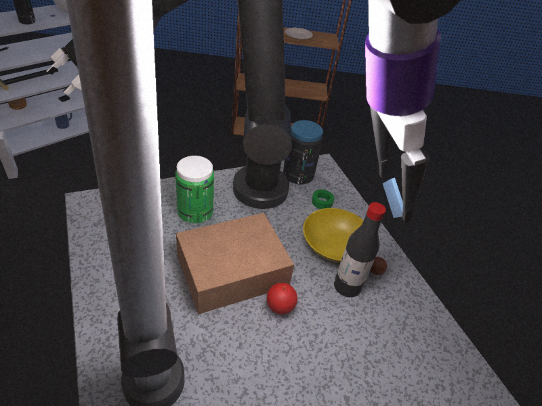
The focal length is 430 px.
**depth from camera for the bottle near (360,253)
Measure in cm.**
The estimated depth of the bottle near (360,253) from the camera is 80.8 centimeters.

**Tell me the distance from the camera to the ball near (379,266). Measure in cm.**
Along the camera's viewing axis, the ball near (379,266) is 92.6 centimeters out.

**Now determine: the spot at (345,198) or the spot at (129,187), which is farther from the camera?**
Of the spot at (345,198) and the spot at (129,187), the camera is farther from the spot at (345,198).

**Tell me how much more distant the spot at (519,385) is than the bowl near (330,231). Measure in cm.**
The difference in camera distance, the spot at (519,385) minus the bowl near (330,231), is 64.5 centimeters.

